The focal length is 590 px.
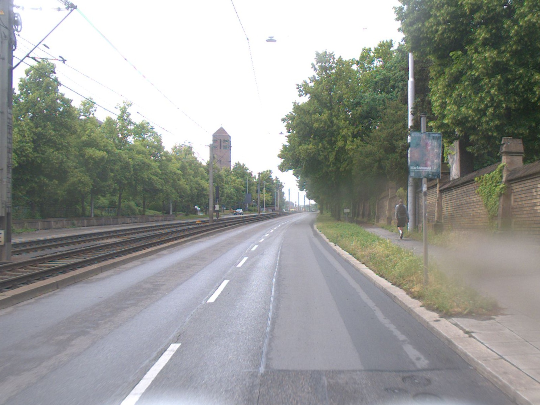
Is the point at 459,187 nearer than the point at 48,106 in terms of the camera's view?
Yes

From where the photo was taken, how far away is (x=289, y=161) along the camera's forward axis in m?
59.8

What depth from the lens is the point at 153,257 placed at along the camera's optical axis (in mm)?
19275

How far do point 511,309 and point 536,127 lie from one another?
44.6ft

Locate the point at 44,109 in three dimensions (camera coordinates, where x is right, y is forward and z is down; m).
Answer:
(-17.66, 47.29, -7.00)

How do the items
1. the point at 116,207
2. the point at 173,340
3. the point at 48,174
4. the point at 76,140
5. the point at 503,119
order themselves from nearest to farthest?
the point at 173,340 < the point at 503,119 < the point at 48,174 < the point at 76,140 < the point at 116,207

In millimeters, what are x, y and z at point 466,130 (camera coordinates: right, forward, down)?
(6478, 18930, -2245)

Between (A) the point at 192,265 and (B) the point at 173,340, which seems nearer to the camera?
(B) the point at 173,340

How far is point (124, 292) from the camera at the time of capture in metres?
11.6

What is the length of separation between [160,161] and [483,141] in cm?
6330

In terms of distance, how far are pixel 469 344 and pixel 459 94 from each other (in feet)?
48.8

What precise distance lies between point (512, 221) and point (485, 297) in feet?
21.2

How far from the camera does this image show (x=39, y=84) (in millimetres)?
49293

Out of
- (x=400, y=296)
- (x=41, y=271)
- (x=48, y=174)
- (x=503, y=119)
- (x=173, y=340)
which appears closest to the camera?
(x=173, y=340)

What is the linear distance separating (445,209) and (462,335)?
1730 centimetres

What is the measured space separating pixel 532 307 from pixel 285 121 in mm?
50069

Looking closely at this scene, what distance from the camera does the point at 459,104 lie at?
19.3 meters

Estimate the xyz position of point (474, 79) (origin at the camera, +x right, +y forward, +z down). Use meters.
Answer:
(6.79, 19.08, -3.90)

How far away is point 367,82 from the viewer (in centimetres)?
5909

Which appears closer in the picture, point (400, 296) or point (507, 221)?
point (400, 296)

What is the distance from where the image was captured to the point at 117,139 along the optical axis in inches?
2681

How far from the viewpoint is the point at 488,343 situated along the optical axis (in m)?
6.31

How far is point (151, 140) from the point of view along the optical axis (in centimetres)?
7910
